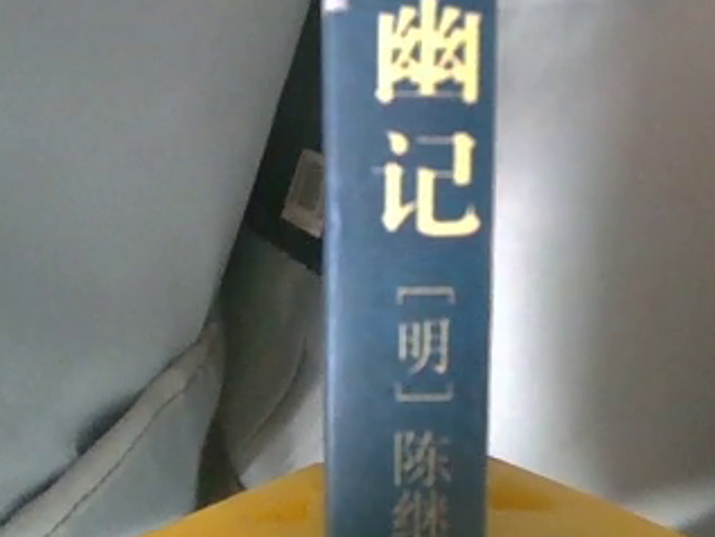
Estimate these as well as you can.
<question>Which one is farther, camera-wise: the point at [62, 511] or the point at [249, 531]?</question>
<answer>the point at [62, 511]</answer>
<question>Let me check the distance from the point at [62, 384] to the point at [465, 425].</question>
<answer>17.2cm</answer>
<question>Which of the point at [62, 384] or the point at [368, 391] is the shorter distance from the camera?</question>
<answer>the point at [368, 391]</answer>
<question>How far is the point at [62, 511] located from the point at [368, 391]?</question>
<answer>17.2cm</answer>
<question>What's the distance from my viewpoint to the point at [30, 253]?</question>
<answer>19.5cm</answer>
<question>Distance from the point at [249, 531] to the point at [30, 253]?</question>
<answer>13.6cm</answer>
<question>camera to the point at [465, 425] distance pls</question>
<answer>5.6cm</answer>
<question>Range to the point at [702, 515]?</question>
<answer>19.4cm</answer>
